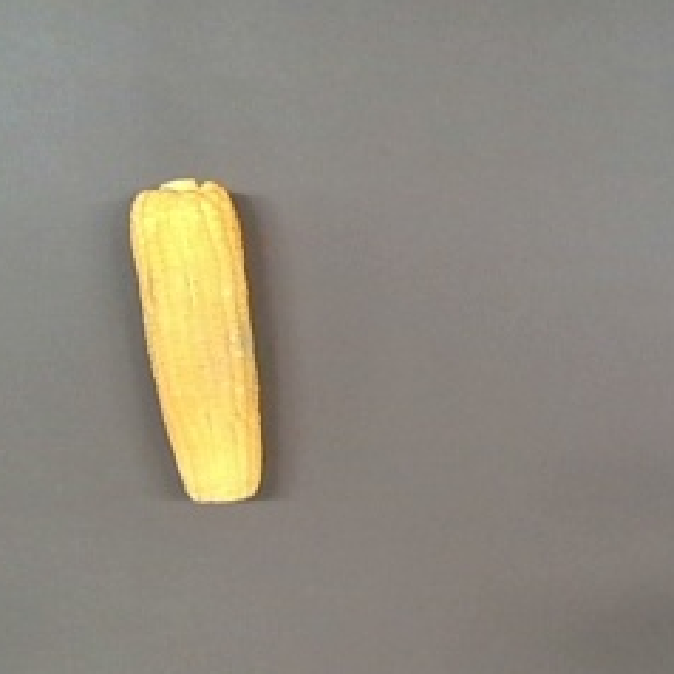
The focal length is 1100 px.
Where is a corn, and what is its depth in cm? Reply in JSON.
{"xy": [182, 222], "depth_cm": 50.2}
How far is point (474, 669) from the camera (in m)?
0.597
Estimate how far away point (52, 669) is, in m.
0.585
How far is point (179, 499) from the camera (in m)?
0.571
